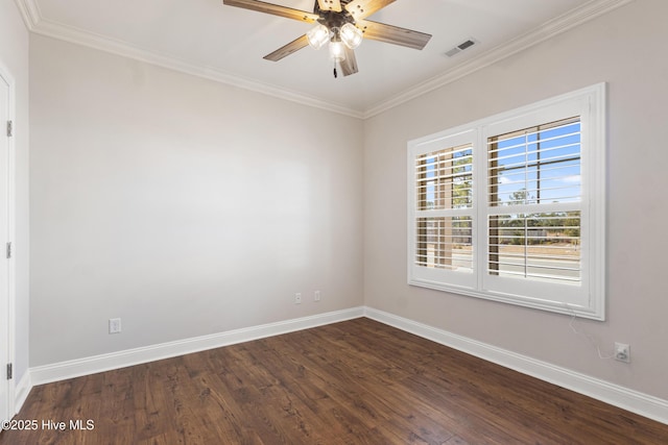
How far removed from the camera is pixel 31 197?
2.62 m

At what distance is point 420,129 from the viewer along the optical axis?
3.87m

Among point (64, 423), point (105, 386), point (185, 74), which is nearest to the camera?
point (64, 423)

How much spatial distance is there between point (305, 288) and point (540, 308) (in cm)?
249

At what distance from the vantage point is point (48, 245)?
269cm

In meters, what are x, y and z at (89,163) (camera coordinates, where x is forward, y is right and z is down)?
(2.85, -2.09, -0.51)

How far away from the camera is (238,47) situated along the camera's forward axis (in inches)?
119

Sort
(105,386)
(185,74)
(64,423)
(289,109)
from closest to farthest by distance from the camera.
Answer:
(64,423), (105,386), (185,74), (289,109)

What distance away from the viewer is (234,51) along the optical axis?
3.10 metres

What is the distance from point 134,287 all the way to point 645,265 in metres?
4.01

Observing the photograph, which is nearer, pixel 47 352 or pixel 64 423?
pixel 64 423

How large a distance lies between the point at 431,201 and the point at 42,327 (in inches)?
148

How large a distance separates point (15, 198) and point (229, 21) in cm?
199

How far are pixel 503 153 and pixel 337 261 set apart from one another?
2347 millimetres

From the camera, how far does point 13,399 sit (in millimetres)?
2178

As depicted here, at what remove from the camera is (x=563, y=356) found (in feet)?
8.60

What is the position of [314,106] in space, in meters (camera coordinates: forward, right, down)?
(4.24, -0.25, -1.47)

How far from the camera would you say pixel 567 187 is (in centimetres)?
258

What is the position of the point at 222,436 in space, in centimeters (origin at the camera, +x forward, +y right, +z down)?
(202, -67, 130)

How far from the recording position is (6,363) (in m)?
2.10

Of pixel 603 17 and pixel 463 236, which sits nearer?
pixel 603 17

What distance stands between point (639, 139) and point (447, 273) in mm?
1900

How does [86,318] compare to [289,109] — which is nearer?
[86,318]
